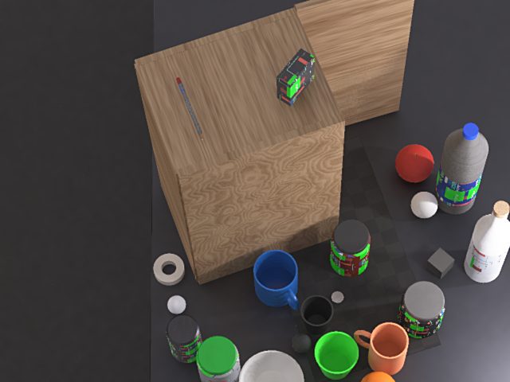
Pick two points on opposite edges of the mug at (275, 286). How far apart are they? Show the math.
Real size ≈ 12.0 cm
Opposite edges: (274, 250), (277, 306)
Size in the image = sqrt((277 - 274)^2 + (306 - 250)^2) = 56 px
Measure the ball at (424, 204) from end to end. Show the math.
Real size ≈ 5.4 cm
Opposite edges: (411, 204), (437, 204)
Size in the image = 437 - 411 = 26 px
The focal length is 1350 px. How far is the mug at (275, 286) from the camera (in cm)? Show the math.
Depth = focal length * real size / size in the image = 1350 * 12.0 / 56 = 289.3 cm
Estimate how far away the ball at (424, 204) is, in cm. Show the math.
Depth = focal length * real size / size in the image = 1350 * 5.4 / 26 = 280.4 cm
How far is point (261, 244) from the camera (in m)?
2.77
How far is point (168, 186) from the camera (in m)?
2.69
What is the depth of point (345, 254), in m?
2.74
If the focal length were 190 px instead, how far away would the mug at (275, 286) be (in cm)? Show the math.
Depth = focal length * real size / size in the image = 190 * 12.0 / 56 = 40.7 cm
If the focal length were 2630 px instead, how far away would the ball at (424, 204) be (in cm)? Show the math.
Depth = focal length * real size / size in the image = 2630 * 5.4 / 26 = 546.2 cm
